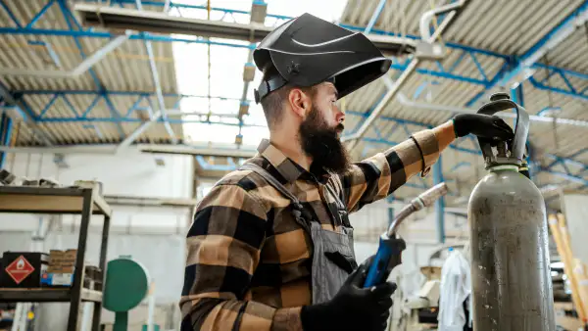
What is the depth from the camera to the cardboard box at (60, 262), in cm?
319.5
